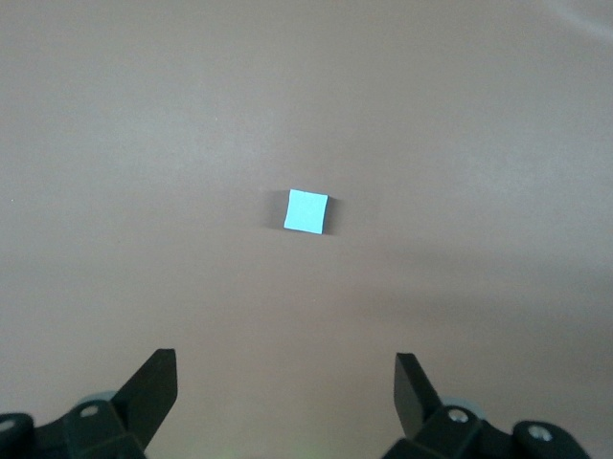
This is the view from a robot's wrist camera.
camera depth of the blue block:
22.7 inches.
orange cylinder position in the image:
Can't see any orange cylinder.
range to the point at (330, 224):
25.1 inches.
